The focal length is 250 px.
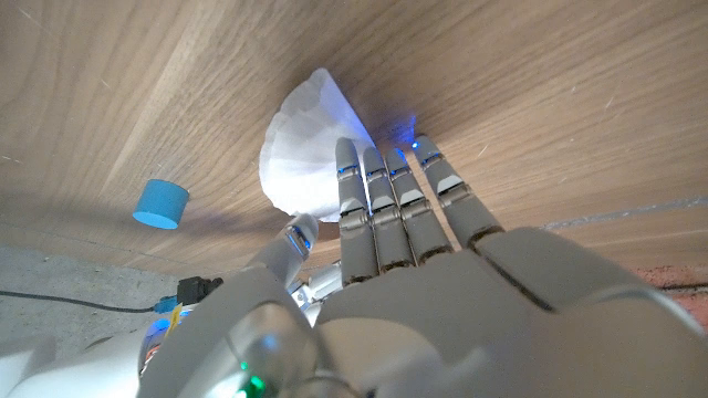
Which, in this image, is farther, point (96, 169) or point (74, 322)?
point (74, 322)

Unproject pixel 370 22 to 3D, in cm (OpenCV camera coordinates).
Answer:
(1.0, -7.6, 11.1)

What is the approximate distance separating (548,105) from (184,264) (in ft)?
2.232

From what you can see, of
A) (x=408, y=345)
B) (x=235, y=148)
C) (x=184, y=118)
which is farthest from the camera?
(x=235, y=148)

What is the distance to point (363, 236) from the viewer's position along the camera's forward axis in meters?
0.098

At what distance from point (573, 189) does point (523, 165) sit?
73mm

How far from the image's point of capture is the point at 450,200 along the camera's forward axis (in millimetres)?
101

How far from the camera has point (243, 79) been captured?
0.136 m

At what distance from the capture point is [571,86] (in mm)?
138

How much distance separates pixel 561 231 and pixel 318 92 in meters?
0.348

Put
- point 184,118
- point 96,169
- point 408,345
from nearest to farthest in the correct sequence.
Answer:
point 408,345 < point 184,118 < point 96,169

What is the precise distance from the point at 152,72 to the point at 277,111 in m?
0.067

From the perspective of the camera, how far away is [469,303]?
2.33 inches

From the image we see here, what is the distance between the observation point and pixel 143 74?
136 mm

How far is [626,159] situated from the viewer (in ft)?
0.621

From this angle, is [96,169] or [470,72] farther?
[96,169]

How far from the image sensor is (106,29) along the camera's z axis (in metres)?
0.116

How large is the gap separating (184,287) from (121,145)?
0.135 m

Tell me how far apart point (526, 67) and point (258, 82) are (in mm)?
144

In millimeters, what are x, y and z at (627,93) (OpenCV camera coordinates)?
(159, -59, 141)

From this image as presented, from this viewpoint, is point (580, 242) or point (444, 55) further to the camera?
point (580, 242)

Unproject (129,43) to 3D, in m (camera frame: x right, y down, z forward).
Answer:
(-0.108, -0.073, 0.121)

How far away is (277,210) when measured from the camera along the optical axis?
29.0cm
